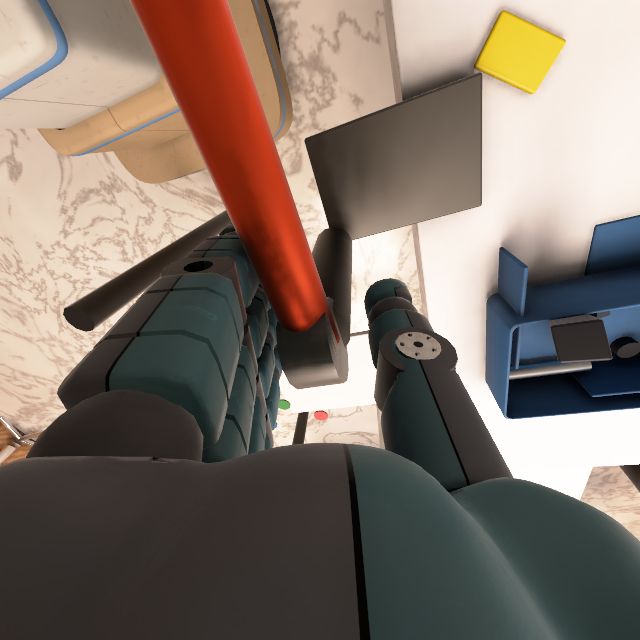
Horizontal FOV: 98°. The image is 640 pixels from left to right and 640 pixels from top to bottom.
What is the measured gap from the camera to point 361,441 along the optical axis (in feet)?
5.808

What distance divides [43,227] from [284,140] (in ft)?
3.584

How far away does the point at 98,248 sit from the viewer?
1186 millimetres

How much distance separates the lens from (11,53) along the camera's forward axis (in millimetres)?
287

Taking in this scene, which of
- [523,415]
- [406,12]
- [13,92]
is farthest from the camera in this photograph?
[13,92]

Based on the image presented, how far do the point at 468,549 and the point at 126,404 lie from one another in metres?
0.052

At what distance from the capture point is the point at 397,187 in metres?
0.231

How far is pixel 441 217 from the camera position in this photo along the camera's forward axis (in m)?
0.261

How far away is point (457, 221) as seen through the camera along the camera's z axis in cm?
26.2

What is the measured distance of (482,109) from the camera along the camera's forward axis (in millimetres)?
214

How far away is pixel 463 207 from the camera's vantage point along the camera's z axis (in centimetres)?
23.5

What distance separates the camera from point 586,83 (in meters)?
0.200

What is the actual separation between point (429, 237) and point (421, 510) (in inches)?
11.12

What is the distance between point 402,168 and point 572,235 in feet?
0.584

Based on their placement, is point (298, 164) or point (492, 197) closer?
point (492, 197)

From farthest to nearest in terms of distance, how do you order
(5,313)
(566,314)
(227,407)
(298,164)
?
(5,313) > (298,164) > (566,314) > (227,407)

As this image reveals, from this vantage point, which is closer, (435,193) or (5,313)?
(435,193)

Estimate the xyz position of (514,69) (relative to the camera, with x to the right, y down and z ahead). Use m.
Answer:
(0.138, -0.177, 0.196)

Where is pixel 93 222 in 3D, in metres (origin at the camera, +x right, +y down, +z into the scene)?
(-0.918, -0.395, 1.121)

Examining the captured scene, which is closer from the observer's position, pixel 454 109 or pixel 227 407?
pixel 227 407

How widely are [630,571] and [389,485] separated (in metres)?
0.036

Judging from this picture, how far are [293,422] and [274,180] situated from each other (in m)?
1.783

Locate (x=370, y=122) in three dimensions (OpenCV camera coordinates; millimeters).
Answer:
(38, -149, 209)
